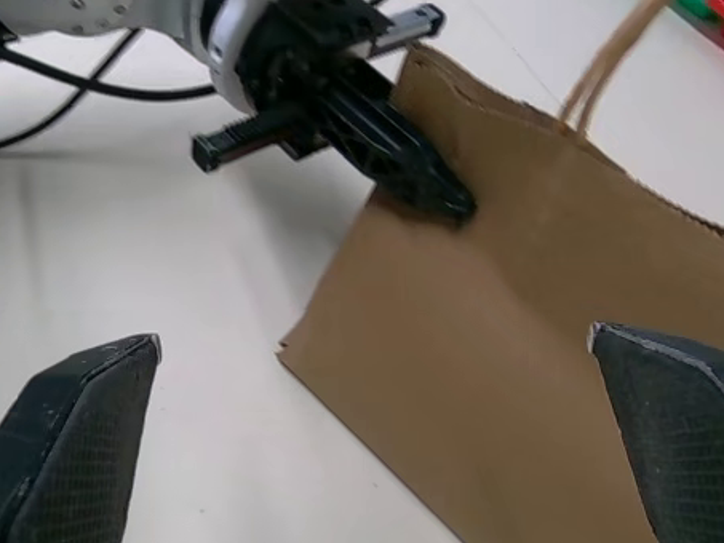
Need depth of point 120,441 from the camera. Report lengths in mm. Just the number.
82

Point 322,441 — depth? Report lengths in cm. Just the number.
25.6

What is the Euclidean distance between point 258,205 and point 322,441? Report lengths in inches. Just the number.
5.2

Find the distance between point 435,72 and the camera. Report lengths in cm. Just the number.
21.0

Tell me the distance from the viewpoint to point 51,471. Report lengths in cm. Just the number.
6.1

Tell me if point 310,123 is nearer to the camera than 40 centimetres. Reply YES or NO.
YES.

